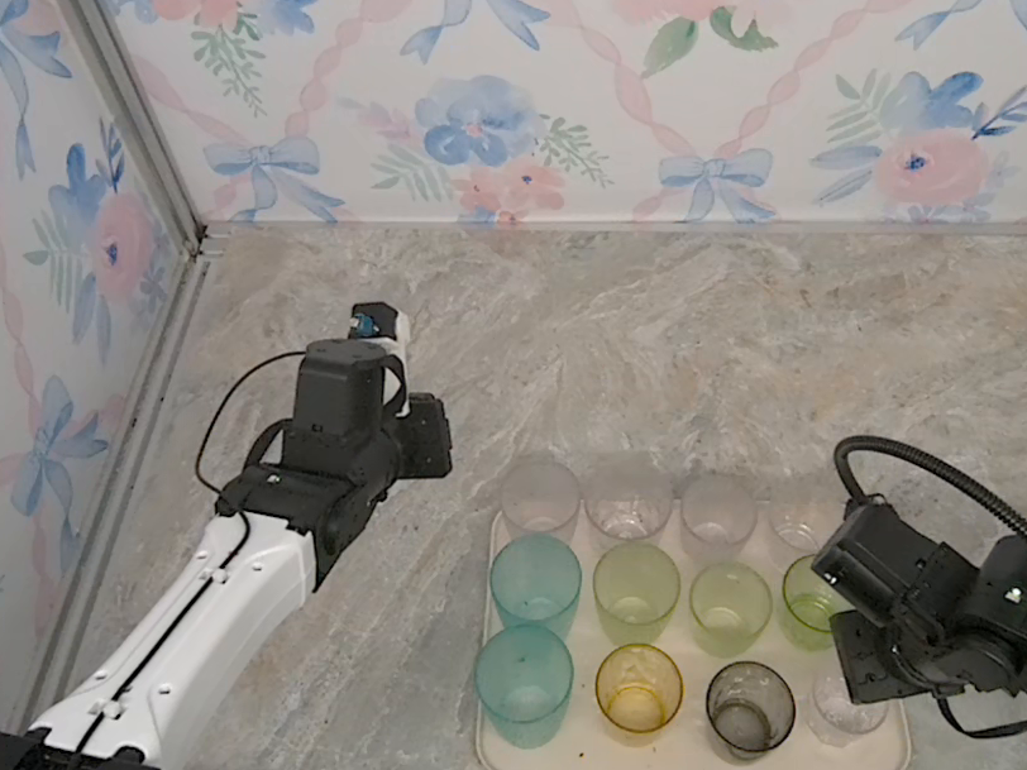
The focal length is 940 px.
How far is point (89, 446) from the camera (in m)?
1.050
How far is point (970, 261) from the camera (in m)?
1.224
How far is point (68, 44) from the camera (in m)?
1.020
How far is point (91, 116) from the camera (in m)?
1.072
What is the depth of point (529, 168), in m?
1.211
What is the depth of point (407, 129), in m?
1.172
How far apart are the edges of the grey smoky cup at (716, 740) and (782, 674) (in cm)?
10.1
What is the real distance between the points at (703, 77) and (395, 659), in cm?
72.2
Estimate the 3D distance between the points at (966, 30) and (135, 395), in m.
1.060
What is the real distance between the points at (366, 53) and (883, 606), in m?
0.821
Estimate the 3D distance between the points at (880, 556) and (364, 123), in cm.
81.9
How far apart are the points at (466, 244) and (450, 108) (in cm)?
18.0
